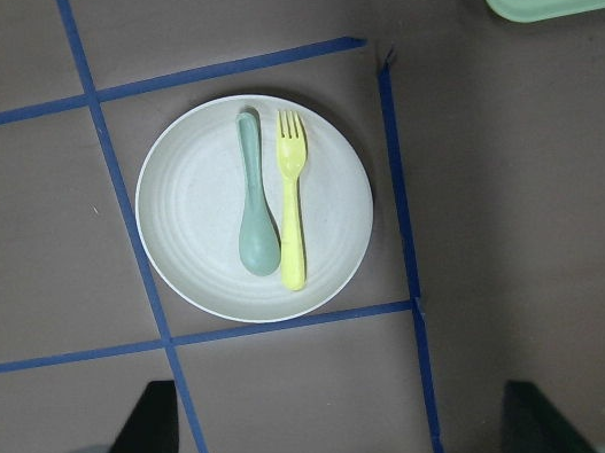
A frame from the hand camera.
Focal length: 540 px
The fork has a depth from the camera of 442 mm.
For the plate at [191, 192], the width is 205 mm.
